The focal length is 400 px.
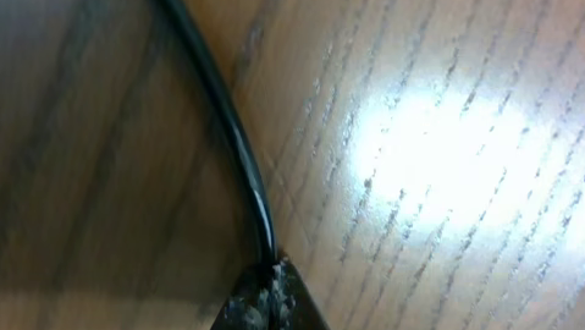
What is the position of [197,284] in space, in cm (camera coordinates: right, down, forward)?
(-2.3, 2.9, 9.3)

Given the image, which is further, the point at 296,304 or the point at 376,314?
the point at 376,314

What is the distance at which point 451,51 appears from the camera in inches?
3.13

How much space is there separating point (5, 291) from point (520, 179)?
0.122 m

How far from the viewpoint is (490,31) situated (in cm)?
7.9

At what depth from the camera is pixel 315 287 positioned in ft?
0.319

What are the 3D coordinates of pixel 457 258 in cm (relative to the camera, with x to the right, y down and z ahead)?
(4.0, 2.3, 9.9)

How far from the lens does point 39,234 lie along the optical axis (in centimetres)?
8.4

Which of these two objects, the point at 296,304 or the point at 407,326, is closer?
the point at 296,304

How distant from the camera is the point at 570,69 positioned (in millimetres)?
84

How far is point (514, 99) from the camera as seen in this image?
0.279 feet

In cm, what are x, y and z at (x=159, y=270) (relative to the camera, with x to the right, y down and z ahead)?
(-3.1, 2.5, 9.1)

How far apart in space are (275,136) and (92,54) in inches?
1.51

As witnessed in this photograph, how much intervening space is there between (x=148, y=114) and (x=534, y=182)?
8.6cm

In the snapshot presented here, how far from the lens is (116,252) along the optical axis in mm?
88

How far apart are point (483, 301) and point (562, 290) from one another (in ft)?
0.067

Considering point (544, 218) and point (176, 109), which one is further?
point (544, 218)

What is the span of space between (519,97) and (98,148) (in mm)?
87

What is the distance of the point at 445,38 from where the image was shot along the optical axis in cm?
7.8

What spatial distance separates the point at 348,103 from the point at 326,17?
1.7 cm

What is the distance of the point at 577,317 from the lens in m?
0.111
